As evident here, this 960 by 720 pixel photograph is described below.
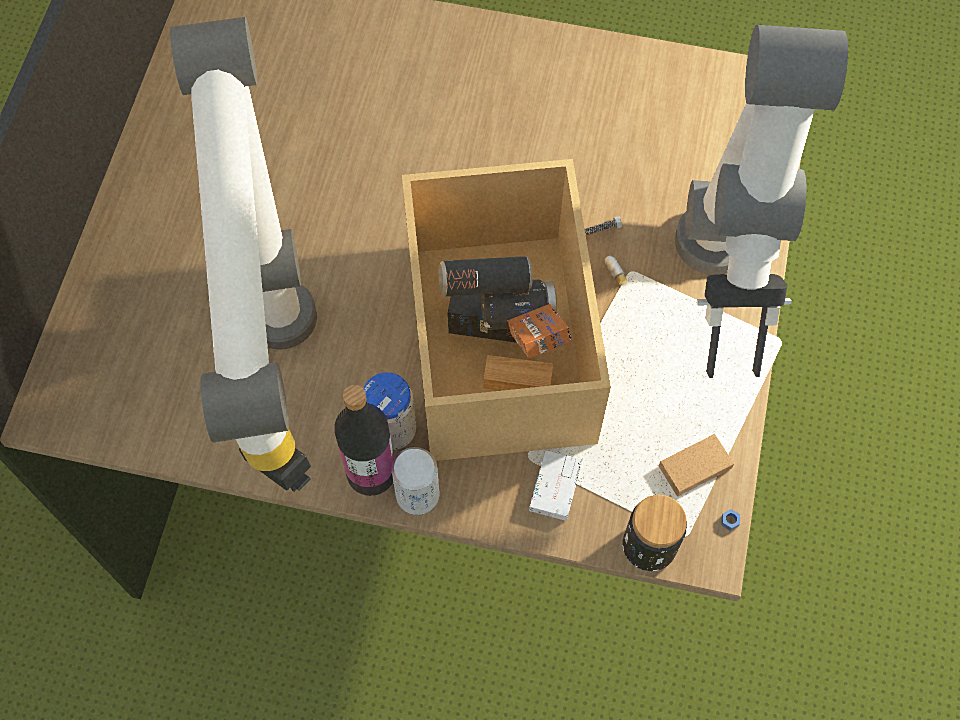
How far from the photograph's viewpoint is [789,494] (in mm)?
2982

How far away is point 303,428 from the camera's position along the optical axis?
80.06 inches

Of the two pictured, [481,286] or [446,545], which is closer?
[481,286]

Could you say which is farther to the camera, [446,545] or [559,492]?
[446,545]

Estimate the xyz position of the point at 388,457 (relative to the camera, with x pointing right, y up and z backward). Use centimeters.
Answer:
(-13.3, -14.2, -189.6)

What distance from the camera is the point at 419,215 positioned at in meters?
2.056

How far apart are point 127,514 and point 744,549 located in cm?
133.7

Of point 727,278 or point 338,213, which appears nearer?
point 727,278

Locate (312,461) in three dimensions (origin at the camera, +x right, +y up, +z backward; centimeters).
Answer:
(-25.8, -15.6, -201.1)

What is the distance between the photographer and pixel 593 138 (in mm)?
2259

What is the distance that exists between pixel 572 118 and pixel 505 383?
1.756 ft

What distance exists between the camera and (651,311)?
2117mm

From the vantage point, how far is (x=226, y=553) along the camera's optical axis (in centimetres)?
292.3

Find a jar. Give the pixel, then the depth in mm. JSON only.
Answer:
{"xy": [654, 532], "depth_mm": 1830}

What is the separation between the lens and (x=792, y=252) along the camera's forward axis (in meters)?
3.246

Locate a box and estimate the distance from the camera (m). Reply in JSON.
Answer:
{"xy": [555, 485], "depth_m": 1.972}

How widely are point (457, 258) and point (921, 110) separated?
1811 millimetres

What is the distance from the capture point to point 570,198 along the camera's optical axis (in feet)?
6.428

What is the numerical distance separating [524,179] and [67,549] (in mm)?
1532
